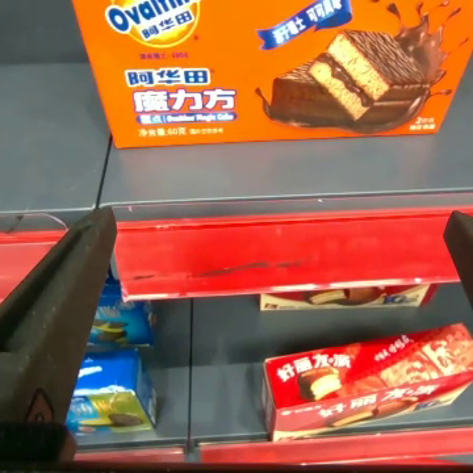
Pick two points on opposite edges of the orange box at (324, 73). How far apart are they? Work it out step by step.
Real size ≈ 17.1 cm
Edges: (95, 73), (461, 73)
Size in the image = 461 - 95 = 366 px
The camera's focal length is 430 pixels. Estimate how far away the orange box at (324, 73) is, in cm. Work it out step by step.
Distance = focal length * real size / size in the image = 430 * 17.1 / 366 = 20.1 cm
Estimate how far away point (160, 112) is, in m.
0.209
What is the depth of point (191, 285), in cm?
20.9
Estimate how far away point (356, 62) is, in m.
0.197
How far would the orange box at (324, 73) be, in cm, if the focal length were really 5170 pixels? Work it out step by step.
Distance = focal length * real size / size in the image = 5170 * 17.1 / 366 = 241.5 cm
